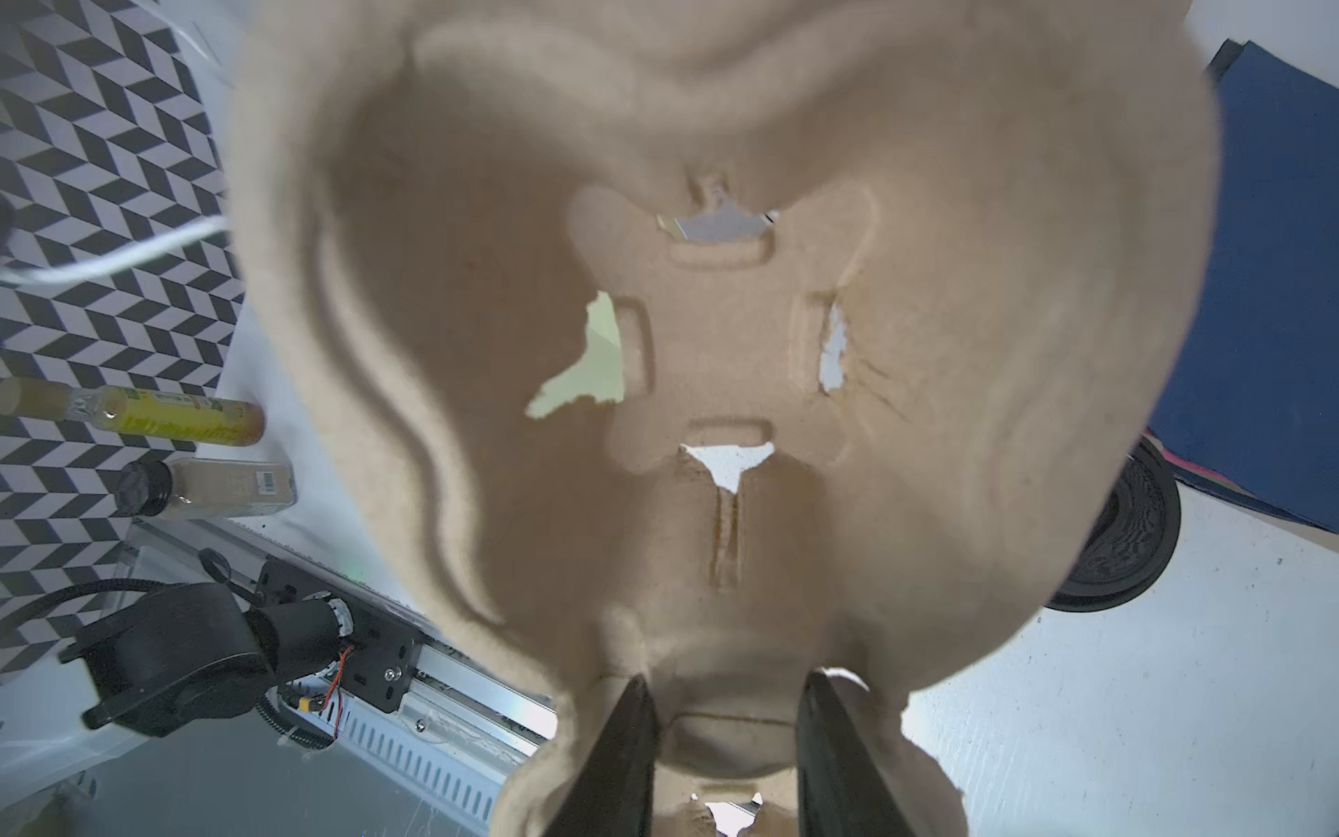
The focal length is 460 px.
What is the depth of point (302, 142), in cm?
4.8
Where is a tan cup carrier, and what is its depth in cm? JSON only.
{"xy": [725, 362], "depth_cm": 9.9}
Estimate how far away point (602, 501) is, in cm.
10.2
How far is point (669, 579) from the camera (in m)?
0.10
